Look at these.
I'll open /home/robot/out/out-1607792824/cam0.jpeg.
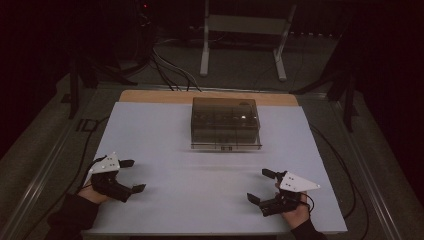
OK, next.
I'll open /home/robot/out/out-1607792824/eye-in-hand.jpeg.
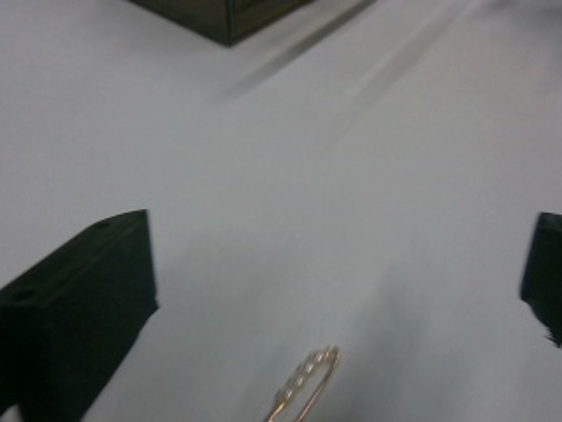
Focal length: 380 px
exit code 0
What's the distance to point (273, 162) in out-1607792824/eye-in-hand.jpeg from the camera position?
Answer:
0.209 m
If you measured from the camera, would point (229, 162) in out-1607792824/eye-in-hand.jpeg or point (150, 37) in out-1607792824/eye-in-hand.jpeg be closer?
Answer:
Point (229, 162) in out-1607792824/eye-in-hand.jpeg
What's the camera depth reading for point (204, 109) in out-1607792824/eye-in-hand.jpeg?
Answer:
0.235 m
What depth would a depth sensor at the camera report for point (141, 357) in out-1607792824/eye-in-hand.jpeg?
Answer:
0.144 m
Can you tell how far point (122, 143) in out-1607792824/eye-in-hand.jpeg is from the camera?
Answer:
0.213 m
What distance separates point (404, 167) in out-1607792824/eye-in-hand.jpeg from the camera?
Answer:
0.212 m
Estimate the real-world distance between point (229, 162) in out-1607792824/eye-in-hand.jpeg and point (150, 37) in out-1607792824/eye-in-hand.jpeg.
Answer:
0.141 m
